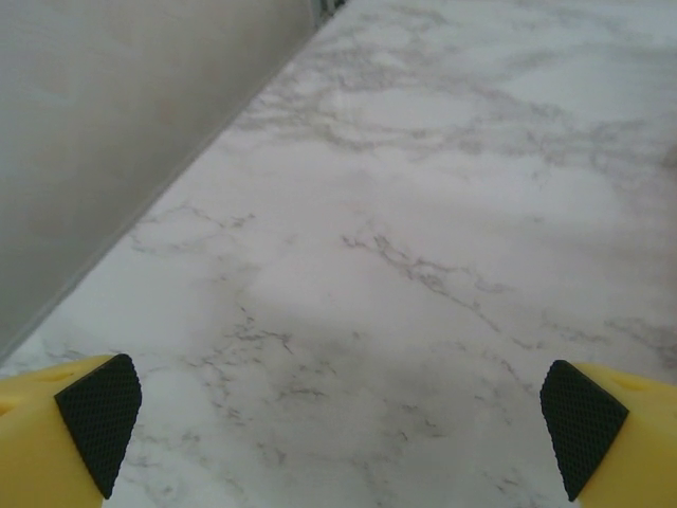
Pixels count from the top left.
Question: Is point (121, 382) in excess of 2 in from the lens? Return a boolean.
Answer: True

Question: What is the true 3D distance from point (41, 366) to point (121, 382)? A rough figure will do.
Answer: About 7 in.

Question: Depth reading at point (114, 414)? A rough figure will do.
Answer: About 3 in.

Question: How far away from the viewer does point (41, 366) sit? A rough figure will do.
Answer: About 9 in.

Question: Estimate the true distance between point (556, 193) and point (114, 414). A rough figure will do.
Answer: About 10 in.

